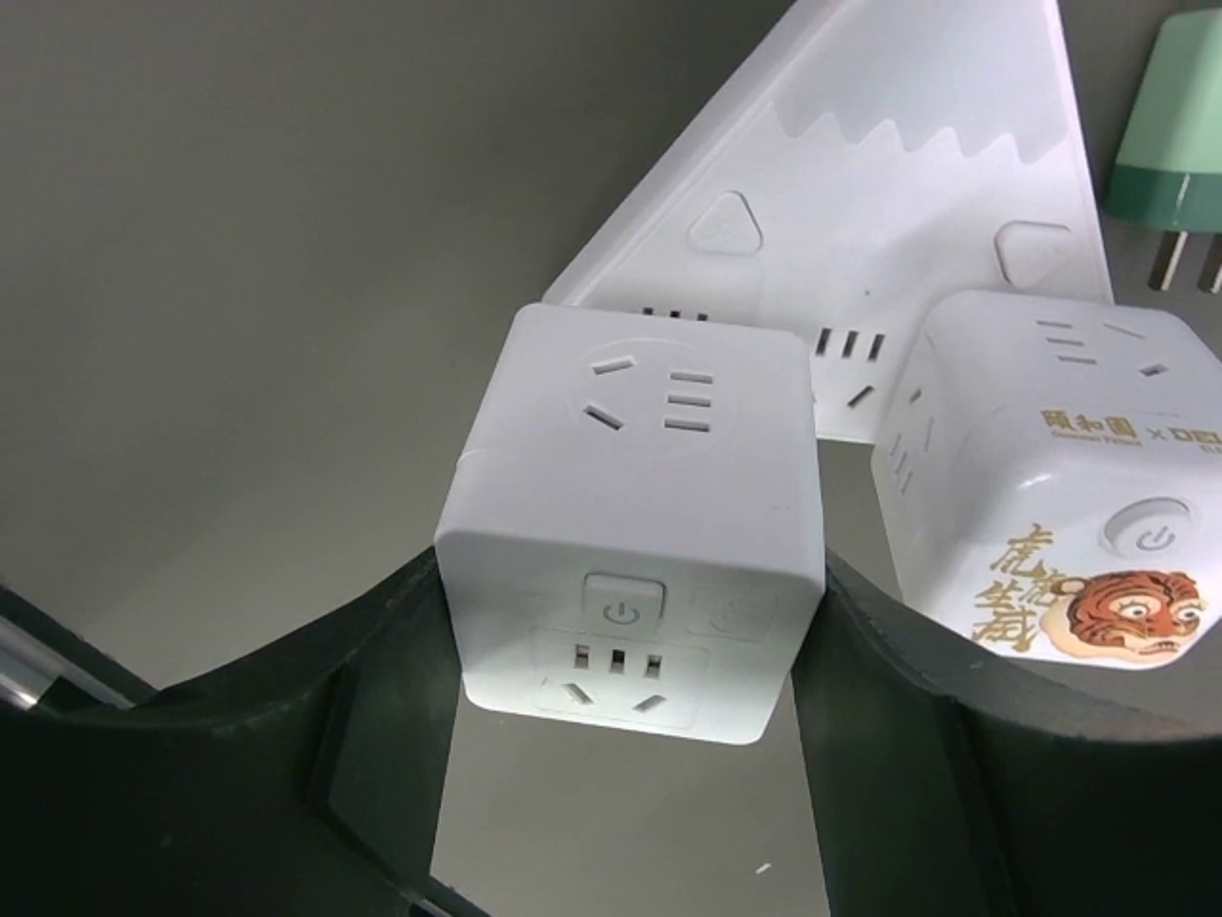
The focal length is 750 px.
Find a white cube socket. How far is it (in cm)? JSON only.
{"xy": [631, 533], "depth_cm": 11.1}
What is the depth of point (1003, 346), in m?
0.144
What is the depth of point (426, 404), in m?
0.226
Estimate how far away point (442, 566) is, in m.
0.119
